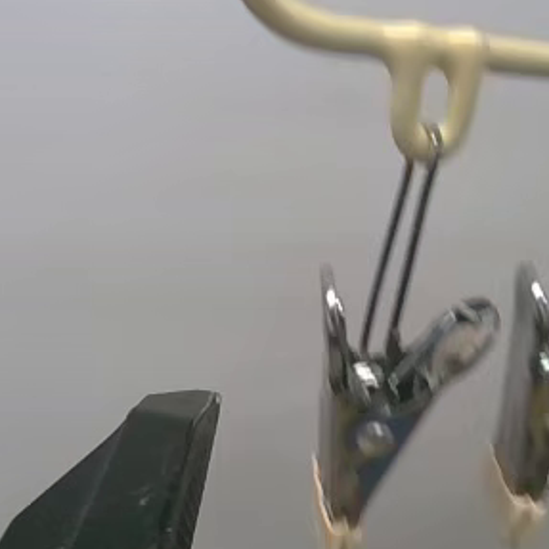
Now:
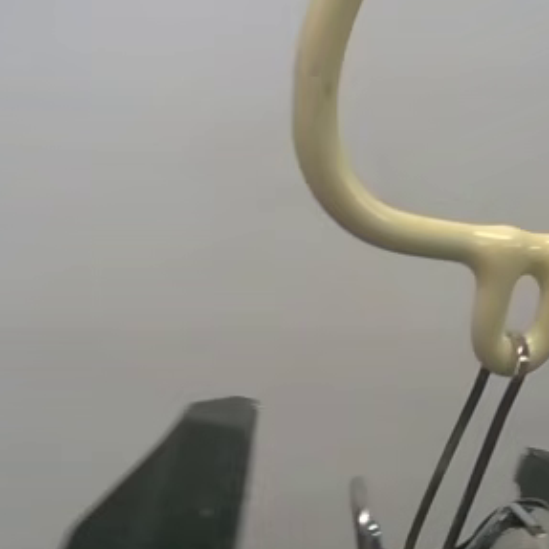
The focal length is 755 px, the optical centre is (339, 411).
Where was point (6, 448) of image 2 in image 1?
out of view
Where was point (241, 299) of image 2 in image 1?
[199, 222]
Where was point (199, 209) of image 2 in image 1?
[147, 133]
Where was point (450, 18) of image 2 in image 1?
out of view
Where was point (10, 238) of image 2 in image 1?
out of view
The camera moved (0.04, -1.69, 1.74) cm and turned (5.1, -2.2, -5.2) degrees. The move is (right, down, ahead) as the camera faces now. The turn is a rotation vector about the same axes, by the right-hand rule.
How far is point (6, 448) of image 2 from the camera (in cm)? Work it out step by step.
Same point in image 1: out of view, so can't triangulate
Depth by eye ≈ 68.0 cm
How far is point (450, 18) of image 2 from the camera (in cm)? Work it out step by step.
Same point in image 1: out of view, so can't triangulate
Depth by eye ≈ 55.7 cm
